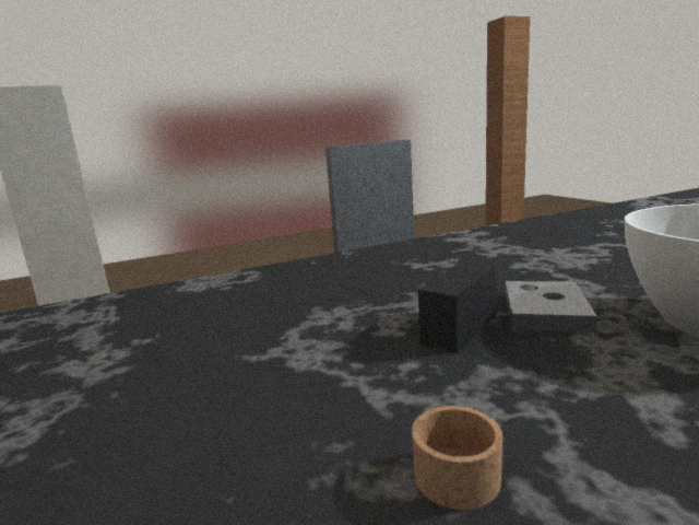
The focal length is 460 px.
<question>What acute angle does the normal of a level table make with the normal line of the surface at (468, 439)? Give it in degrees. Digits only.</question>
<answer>89</answer>
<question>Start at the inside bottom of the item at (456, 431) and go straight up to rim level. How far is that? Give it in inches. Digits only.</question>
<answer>0.9</answer>
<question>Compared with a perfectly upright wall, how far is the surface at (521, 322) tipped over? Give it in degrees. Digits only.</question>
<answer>0</answer>
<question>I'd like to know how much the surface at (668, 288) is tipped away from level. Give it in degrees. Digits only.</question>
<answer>66</answer>
